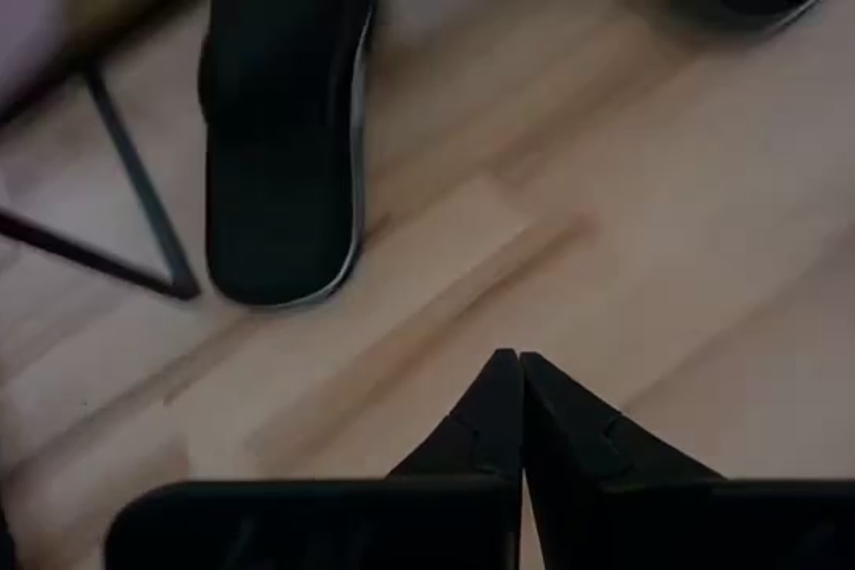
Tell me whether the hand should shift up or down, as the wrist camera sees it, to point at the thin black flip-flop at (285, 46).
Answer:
Up.
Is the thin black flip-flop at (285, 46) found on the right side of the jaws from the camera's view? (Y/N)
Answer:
N.
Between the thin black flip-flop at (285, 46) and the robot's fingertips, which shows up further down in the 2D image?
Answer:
The robot's fingertips.
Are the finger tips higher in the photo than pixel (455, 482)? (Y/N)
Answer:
Y.
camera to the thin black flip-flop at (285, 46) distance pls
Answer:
30.2 cm.
